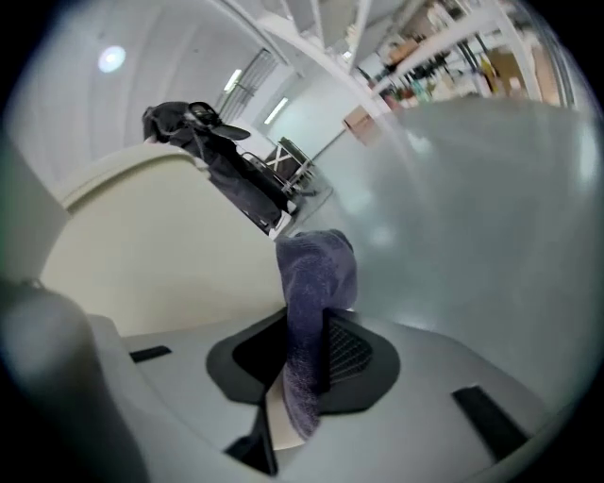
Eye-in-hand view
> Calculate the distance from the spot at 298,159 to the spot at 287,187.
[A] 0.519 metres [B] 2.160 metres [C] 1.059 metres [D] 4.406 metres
[C]
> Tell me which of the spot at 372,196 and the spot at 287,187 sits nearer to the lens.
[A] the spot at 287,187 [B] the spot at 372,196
[B]
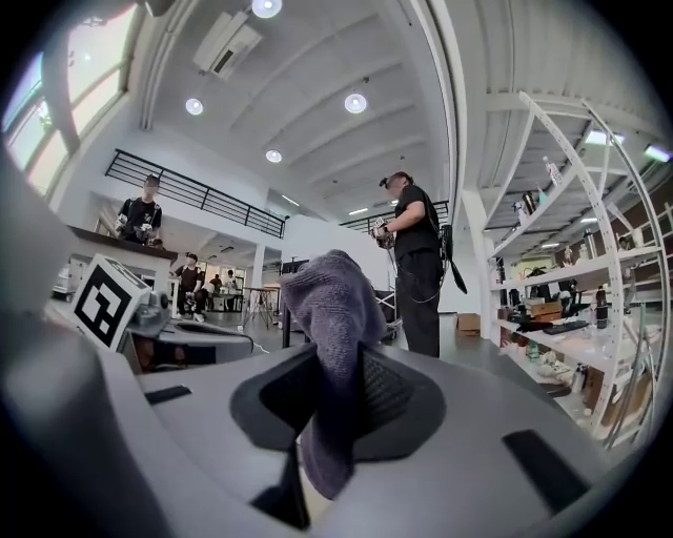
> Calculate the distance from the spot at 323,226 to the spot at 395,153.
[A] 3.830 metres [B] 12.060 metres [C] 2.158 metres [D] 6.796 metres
[A]
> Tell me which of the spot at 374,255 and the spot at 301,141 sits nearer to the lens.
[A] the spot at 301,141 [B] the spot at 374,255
[B]
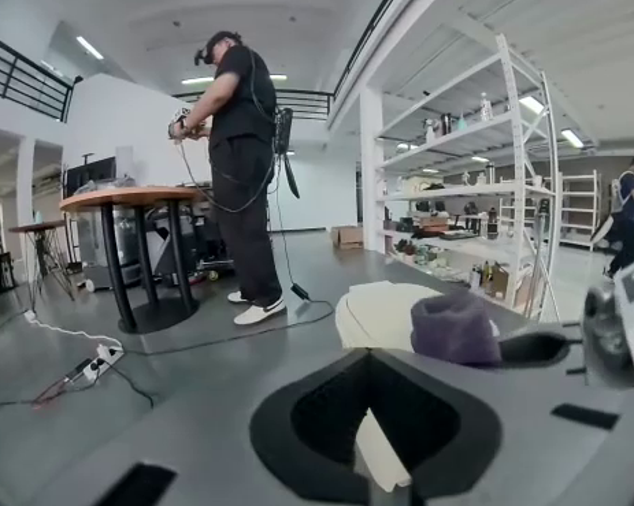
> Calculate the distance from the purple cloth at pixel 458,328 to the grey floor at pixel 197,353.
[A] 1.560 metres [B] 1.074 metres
[B]
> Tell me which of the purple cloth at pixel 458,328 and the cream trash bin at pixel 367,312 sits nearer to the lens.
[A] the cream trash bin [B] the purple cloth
[B]
